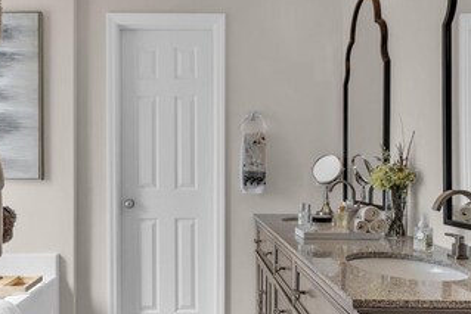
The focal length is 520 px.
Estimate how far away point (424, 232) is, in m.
1.864
